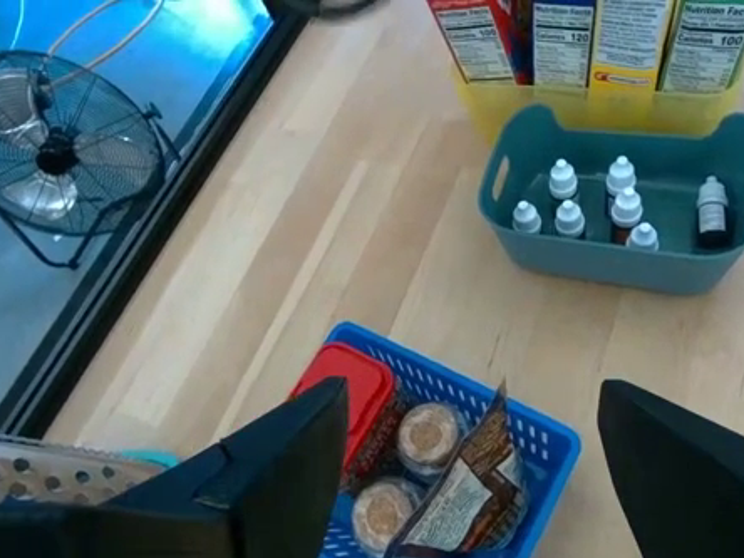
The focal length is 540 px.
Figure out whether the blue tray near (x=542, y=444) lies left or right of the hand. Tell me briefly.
It's right for the blue tray near (x=542, y=444).

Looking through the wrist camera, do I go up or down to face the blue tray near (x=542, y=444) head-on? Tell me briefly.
Direction: down.

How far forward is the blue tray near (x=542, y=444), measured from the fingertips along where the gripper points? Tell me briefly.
Roughly 13.4 cm ahead of the tips.

